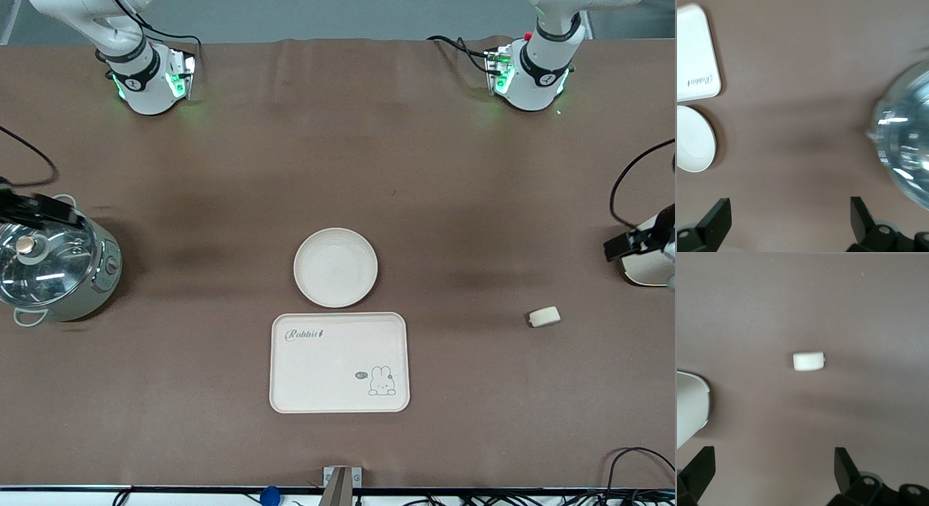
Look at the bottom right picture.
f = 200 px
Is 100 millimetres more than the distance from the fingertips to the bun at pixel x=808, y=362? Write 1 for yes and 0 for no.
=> 0
